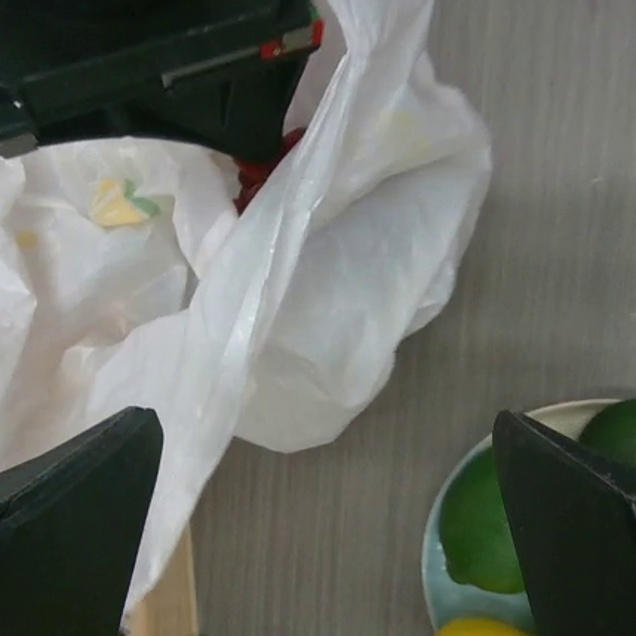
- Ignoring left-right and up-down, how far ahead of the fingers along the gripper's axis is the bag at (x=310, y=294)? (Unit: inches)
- Around 3.4 in to go.
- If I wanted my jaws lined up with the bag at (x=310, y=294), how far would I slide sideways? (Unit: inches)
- Looks like 0.3 in left.
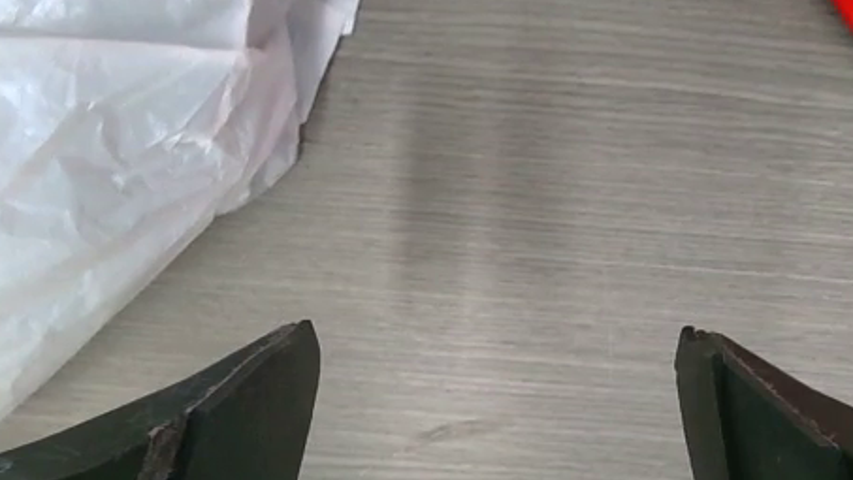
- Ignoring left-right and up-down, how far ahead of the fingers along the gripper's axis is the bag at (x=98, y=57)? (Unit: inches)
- Around 2.8 in to go.
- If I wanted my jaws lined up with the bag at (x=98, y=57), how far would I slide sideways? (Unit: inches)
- Looks like 3.9 in left.
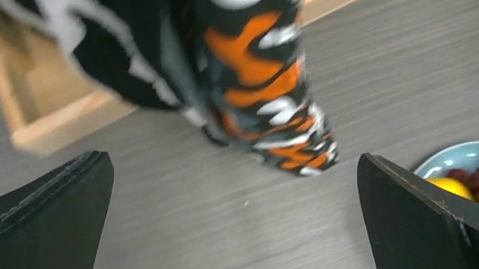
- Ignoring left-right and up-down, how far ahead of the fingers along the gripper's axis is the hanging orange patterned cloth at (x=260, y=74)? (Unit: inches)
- Around 2.3 in to go.
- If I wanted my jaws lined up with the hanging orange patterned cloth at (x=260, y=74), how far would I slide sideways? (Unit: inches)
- Looks like 0.5 in right.
